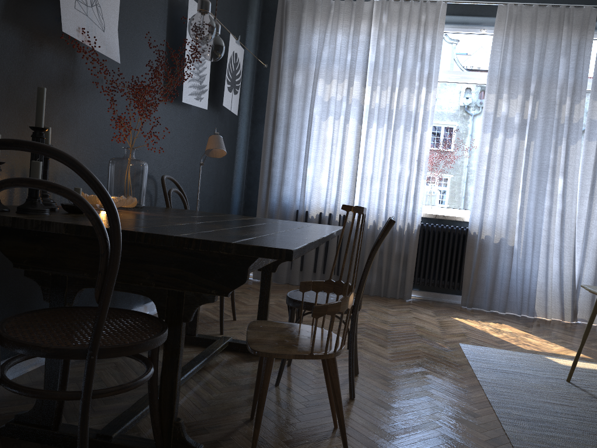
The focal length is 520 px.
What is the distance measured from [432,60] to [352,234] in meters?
1.76

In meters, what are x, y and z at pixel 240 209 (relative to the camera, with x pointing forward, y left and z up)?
(5.28, 0.59, 0.24)

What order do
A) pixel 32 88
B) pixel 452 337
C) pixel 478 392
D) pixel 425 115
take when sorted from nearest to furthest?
pixel 32 88 → pixel 478 392 → pixel 452 337 → pixel 425 115

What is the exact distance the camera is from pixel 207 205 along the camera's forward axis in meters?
4.30

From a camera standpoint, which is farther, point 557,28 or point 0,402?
point 557,28

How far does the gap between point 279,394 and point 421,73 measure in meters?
3.53

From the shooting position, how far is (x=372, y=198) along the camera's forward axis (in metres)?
4.90

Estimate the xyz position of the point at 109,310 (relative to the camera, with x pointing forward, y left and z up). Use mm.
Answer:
(1624, 595, -244)

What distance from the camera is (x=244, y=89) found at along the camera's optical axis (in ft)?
16.3

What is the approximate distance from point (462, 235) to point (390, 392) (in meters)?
2.75

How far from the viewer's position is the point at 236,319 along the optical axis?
11.4ft

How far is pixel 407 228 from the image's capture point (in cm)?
490

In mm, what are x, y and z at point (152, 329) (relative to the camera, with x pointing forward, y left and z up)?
(1526, 431, -286)

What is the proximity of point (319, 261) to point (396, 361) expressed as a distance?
220 cm

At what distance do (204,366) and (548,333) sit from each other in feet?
9.38

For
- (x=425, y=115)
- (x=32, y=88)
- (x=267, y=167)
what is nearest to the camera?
(x=32, y=88)

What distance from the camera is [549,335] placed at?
13.1 ft

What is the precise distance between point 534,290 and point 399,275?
3.92 ft

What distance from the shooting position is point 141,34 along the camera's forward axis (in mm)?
2924

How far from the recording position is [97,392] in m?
1.26

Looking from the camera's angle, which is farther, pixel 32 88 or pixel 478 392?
pixel 478 392

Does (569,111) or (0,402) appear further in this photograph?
(569,111)

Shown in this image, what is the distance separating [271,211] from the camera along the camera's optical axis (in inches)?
203
